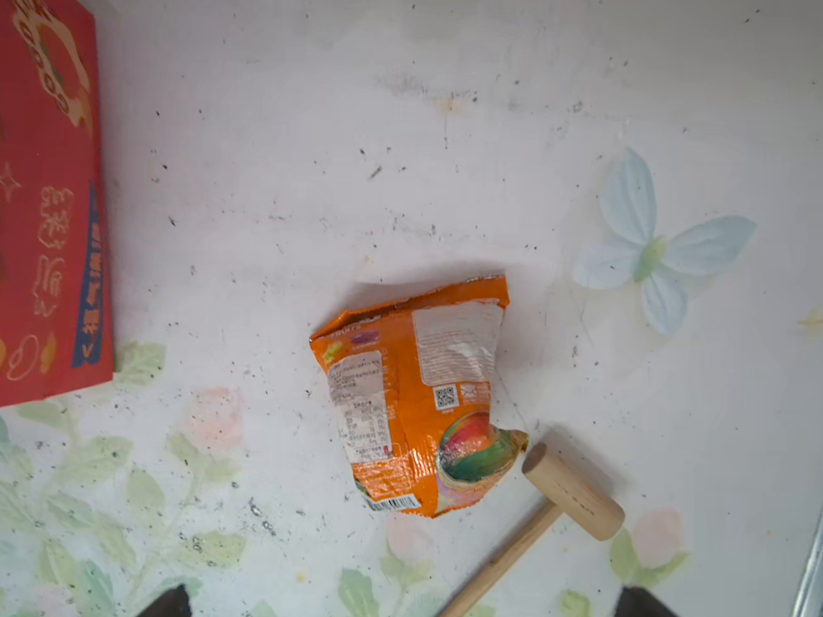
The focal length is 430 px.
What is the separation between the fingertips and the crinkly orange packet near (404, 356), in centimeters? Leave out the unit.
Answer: 15.3
